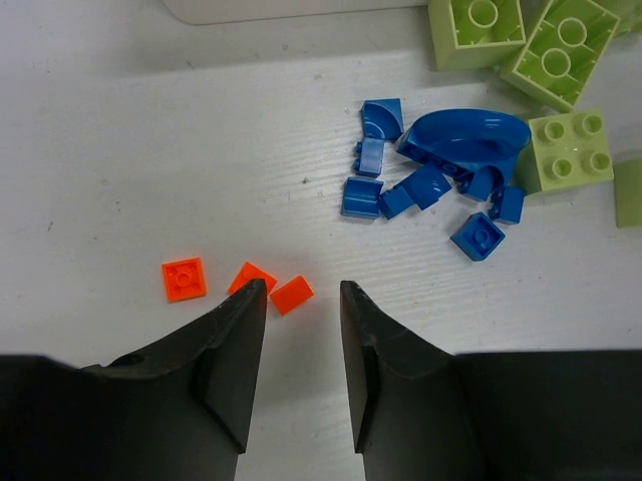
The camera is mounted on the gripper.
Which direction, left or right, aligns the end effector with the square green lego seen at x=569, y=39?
right

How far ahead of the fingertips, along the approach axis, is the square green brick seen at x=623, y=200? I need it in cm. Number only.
5.1

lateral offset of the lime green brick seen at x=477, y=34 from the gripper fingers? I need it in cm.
right 7.2

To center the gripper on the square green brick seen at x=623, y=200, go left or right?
right

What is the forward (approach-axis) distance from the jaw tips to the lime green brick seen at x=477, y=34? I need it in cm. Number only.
9.3

